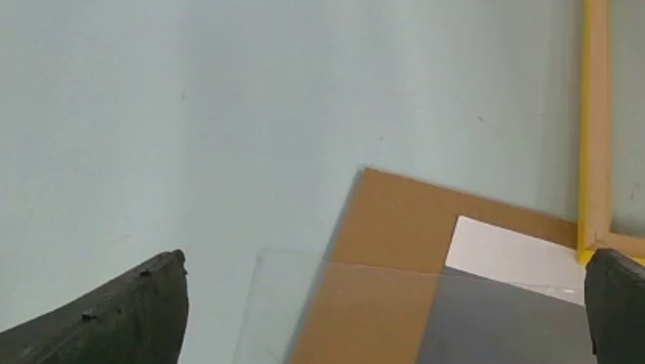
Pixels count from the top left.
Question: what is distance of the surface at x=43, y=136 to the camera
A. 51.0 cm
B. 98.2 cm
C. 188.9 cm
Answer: A

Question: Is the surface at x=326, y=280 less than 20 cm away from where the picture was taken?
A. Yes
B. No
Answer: B

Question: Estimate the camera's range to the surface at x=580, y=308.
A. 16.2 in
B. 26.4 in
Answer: A

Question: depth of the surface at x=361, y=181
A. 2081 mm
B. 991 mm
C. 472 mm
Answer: C

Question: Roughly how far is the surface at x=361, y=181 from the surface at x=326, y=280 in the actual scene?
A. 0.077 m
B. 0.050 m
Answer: A

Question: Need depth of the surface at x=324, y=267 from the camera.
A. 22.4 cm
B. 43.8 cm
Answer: B

